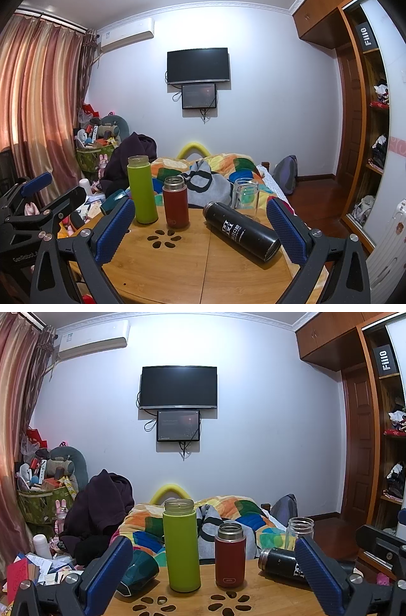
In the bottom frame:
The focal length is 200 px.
the shorter red cup at <230, 556> span across:
0.06 m
depth of the tall green cup at <181, 546>:
0.33 m
the dark teal cup at <138, 571> distance from viewpoint:
0.32 m
